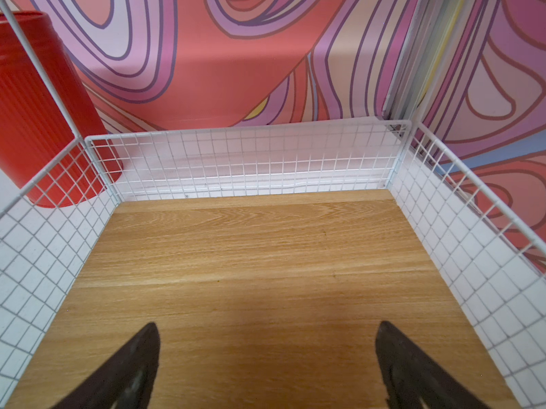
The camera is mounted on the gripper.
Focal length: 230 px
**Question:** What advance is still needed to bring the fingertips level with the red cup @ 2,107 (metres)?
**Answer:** 0.144

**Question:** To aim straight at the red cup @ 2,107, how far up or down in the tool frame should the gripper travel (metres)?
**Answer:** 0.070 up

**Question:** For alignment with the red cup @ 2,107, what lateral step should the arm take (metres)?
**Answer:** 0.214 left

